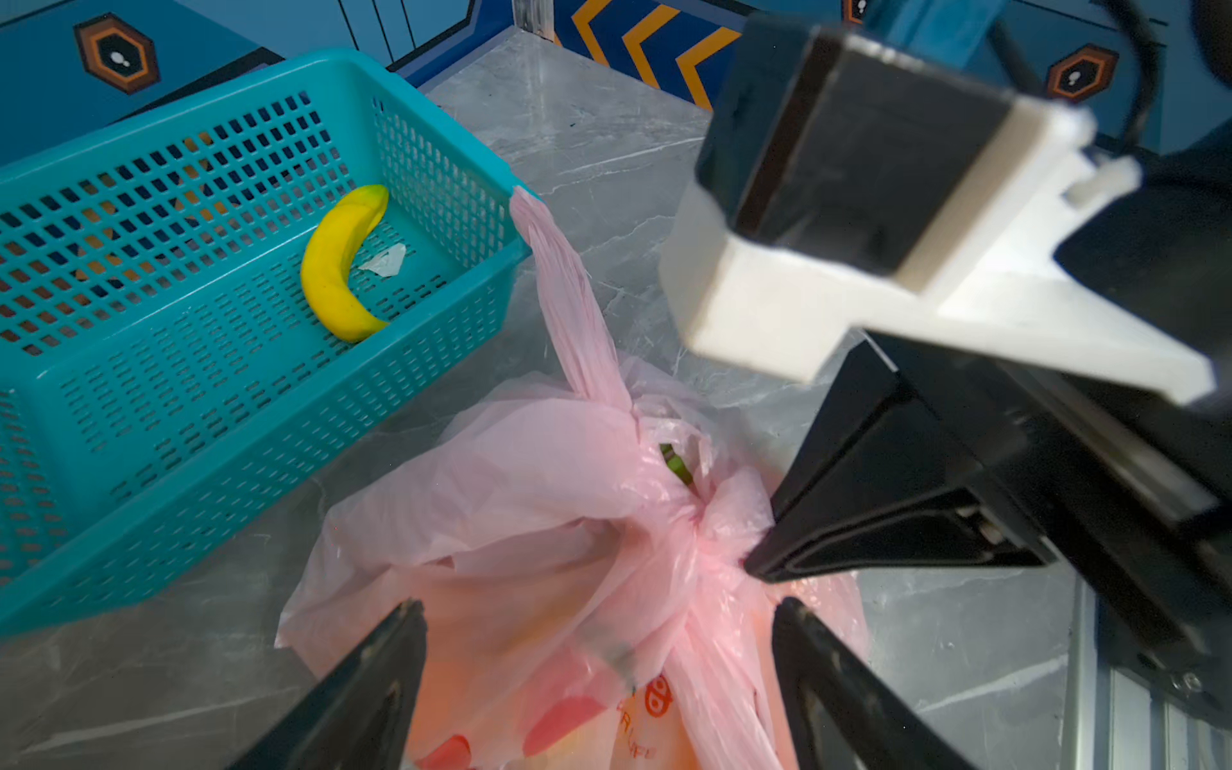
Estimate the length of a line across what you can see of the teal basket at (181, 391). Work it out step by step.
Actual size ~ 25.8 cm
Edges: (148, 113), (289, 489)
Size in pixels = sqrt((289 - 148)**2 + (489 - 113)**2) = 402 px
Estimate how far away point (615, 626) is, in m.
0.150
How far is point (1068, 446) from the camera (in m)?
0.087
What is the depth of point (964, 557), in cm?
12.4
